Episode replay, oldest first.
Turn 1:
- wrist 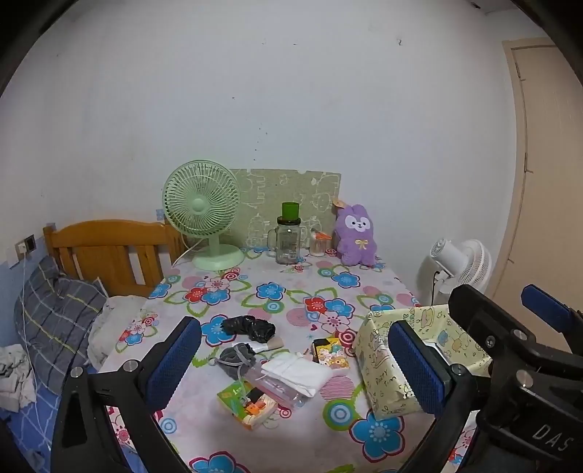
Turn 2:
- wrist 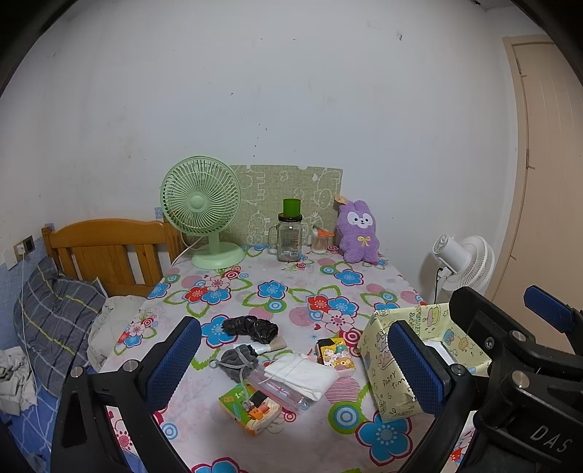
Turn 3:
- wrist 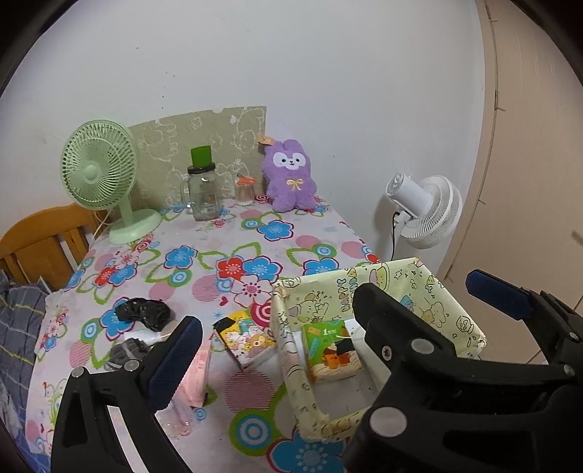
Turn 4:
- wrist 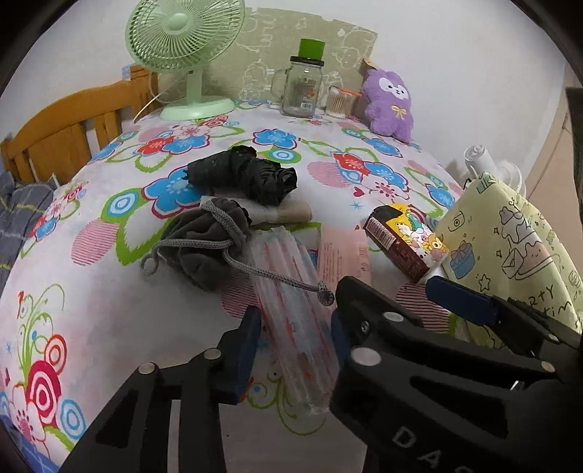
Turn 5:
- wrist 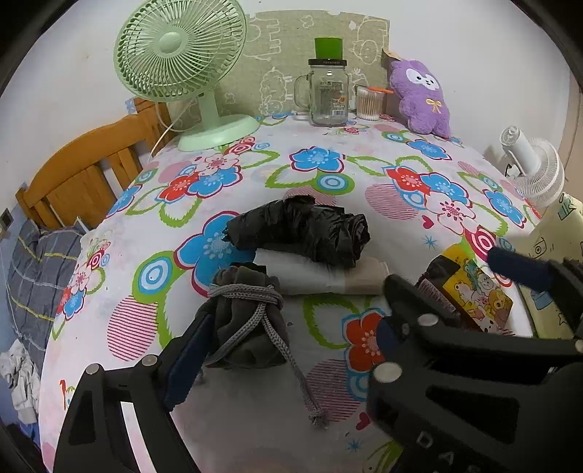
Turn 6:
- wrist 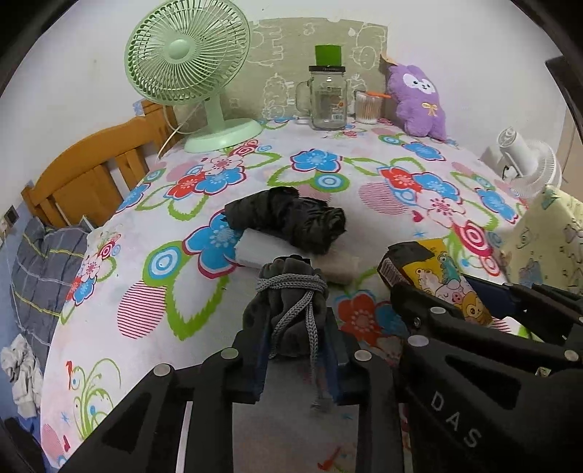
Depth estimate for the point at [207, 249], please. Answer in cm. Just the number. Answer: 19.5
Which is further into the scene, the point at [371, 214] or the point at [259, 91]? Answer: point at [259, 91]
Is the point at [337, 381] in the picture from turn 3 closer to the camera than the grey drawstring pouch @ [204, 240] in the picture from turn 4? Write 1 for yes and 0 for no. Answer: 0
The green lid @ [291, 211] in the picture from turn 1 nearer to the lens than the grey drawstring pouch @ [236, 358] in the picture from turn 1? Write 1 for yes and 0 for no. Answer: 0
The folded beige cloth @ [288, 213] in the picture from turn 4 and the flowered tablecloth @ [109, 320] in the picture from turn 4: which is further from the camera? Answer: folded beige cloth
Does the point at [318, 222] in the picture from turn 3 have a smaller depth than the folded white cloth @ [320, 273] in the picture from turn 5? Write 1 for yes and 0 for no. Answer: 0
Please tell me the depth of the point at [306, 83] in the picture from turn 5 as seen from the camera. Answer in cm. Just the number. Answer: 41.1
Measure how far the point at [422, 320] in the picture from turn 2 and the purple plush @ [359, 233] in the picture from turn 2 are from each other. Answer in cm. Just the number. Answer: 39.8
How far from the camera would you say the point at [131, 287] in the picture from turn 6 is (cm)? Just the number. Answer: 16.9
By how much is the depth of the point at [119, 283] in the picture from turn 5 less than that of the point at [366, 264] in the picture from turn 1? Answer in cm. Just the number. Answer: 55.0
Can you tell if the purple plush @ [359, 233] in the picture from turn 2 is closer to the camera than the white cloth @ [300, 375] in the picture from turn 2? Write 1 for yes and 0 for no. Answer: 0
